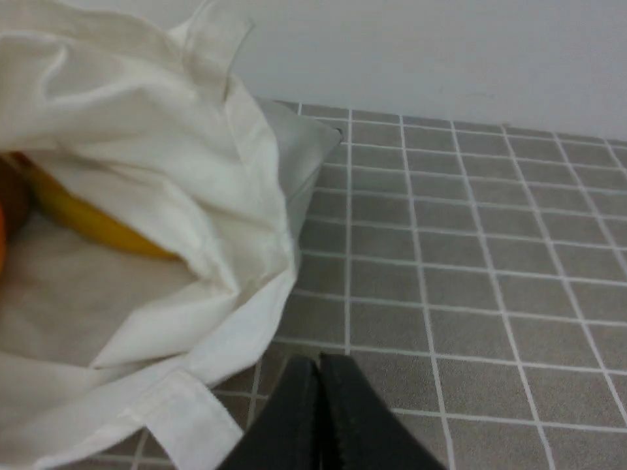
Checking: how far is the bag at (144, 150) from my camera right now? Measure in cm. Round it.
35 centimeters

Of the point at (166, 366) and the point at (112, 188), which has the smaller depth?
the point at (166, 366)

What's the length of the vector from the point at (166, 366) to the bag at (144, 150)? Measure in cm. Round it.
13 centimeters

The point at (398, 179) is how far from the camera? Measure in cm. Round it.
52 centimeters

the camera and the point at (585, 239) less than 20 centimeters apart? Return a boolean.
false

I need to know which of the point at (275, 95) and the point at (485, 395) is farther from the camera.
the point at (275, 95)

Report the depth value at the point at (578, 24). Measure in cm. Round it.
55 centimeters

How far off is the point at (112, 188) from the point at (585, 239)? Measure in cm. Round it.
36 centimeters

